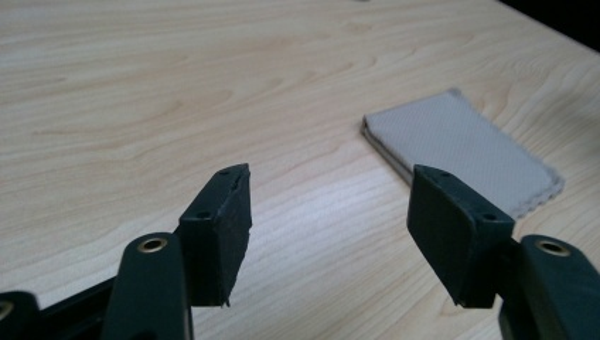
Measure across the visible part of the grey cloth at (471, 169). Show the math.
True size ≈ 12.7 cm
Edge pixels: (397, 107), (524, 213)
Size in pixels = √((524 − 397)² + (213 − 107)²) = 165 px
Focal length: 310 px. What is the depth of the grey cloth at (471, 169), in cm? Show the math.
Distance = focal length × true size / size in pixels = 310 × 12.7 / 165 = 23.9 cm
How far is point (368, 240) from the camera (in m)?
0.19
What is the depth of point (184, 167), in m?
0.20
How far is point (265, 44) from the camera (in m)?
0.32
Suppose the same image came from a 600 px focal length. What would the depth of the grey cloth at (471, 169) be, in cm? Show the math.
Distance = focal length × true size / size in pixels = 600 × 12.7 / 165 = 46.2 cm
